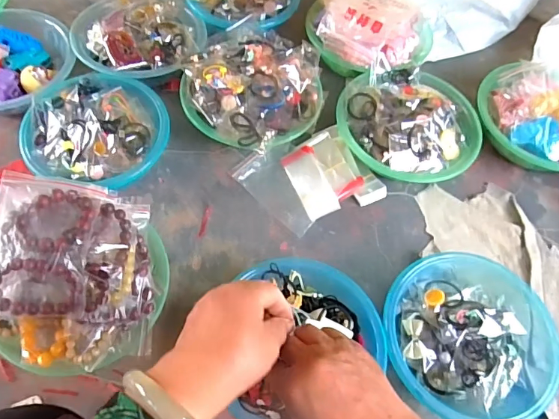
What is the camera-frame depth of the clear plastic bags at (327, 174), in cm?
75.9
